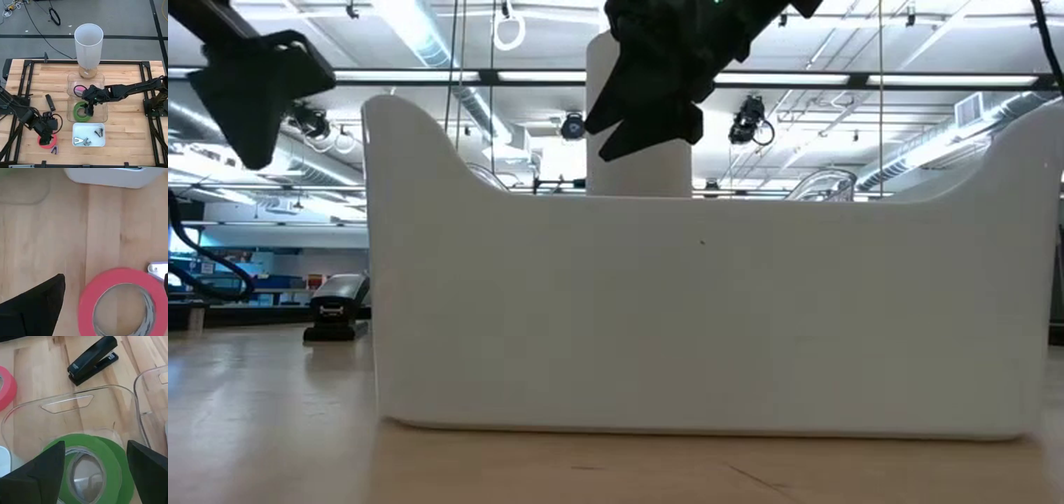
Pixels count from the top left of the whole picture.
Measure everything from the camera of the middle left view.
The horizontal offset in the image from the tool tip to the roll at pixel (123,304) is 17 mm right.
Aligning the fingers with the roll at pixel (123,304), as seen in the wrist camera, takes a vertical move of 78 mm down.
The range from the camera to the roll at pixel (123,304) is 206 mm.
